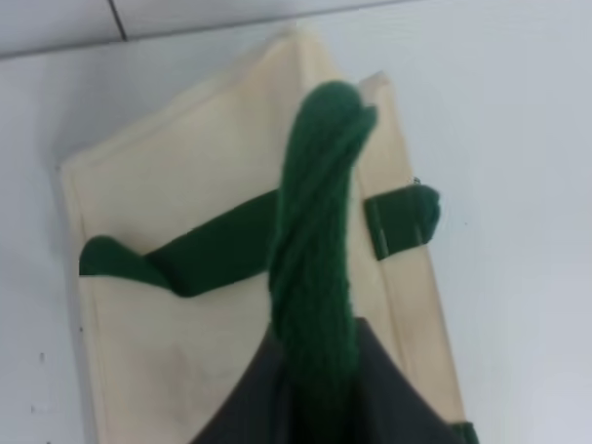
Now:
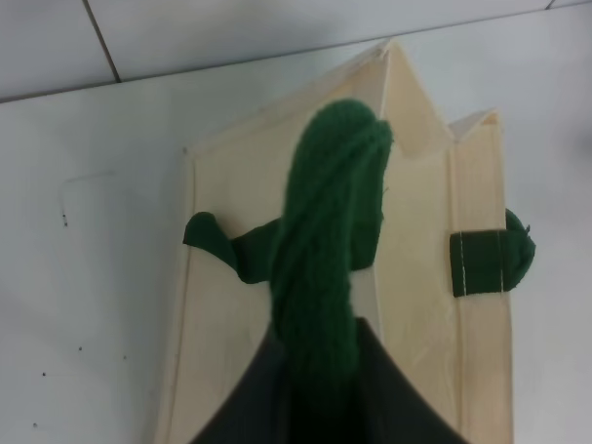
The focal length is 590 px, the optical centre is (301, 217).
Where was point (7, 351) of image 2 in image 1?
[1, 328]
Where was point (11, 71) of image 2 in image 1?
[5, 23]
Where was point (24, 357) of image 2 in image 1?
[20, 335]
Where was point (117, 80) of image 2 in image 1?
[122, 36]
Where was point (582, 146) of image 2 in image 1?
out of view
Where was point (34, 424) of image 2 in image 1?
[30, 407]
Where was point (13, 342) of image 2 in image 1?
[7, 318]
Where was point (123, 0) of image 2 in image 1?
out of view
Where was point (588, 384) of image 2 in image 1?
out of view
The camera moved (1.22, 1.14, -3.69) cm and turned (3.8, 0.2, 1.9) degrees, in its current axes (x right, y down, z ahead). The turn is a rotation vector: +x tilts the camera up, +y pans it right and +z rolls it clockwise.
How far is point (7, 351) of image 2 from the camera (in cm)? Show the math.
Match in image 1: (1, 328)
Lens distortion: small
Without the rotation = (1, 328) rotated by (-3.8, -0.2, -1.9) degrees = (-2, 379)
Shift in y = 379 - 351 = 28 px
Pixels from centre = 379 - 217 = 162 px
Depth = (focal length · move down - pixels from centre · move ahead) / shift = (590 · 1.14 - 162 · (-3.69)) / 28 = (672.6 - (-597.78)) / 28 = 1270.38 / 28 = 45.4 cm
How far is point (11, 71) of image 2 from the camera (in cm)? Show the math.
Match in image 1: (5, 23)
Lens distortion: small
Without the rotation = (5, 23) rotated by (-3.8, -0.2, -1.9) degrees = (2, 75)
Shift in x = 2 - 11 = -9 px, too small to triangulate
Estimated depth ≈ 45.4 cm
